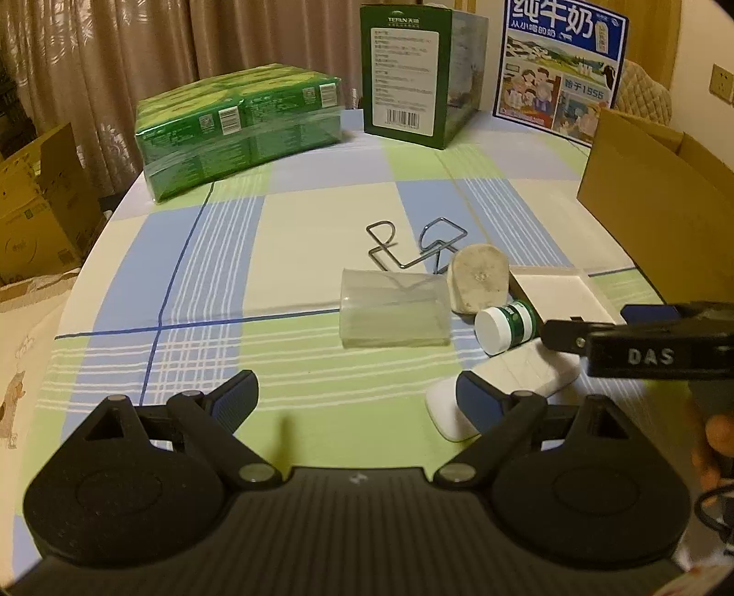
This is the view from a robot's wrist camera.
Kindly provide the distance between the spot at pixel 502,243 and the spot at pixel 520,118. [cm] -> 40.9 cm
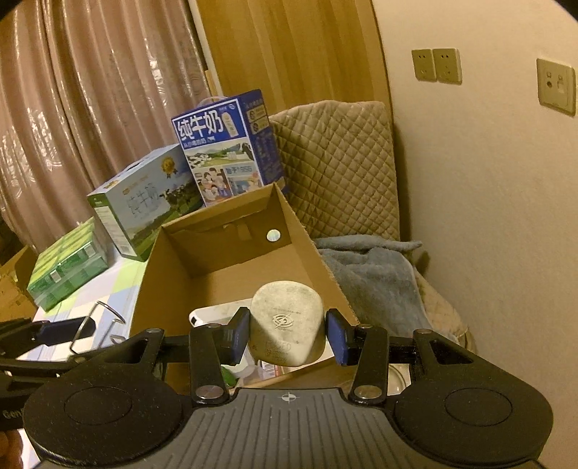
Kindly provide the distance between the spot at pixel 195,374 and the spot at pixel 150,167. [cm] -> 66.5 cm
